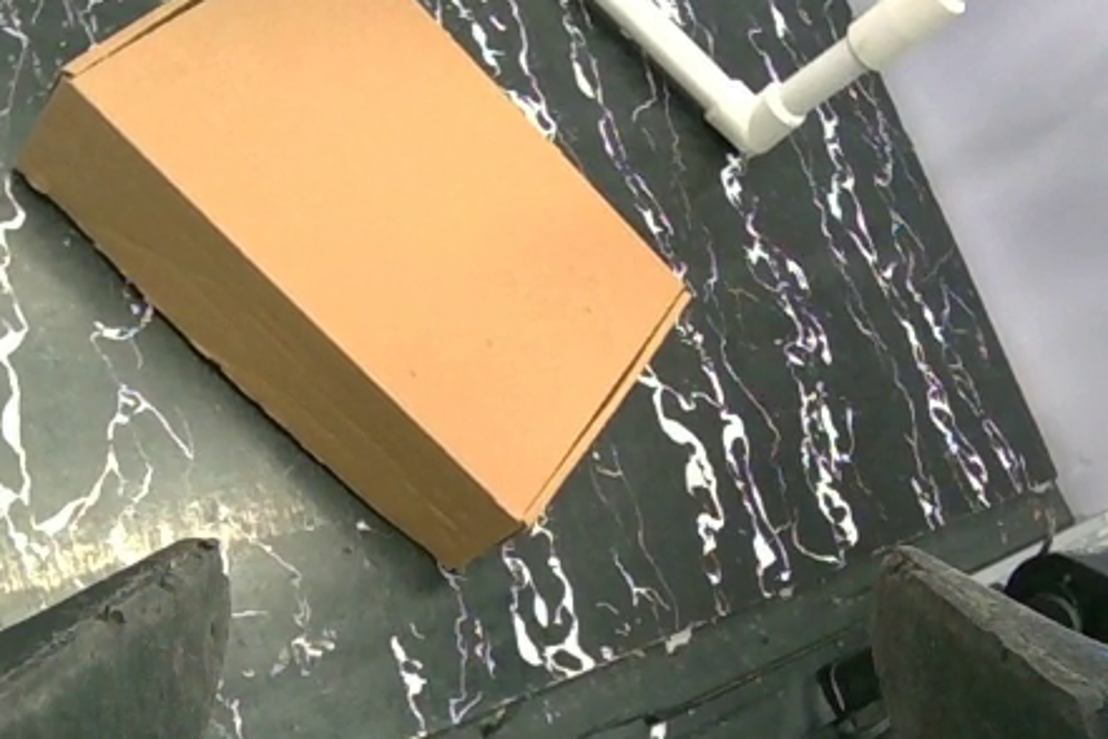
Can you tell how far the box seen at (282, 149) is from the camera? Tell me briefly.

The distance from the camera to the box seen at (282, 149) is 46.1 centimeters.

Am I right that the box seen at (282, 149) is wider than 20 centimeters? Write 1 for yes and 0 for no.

1

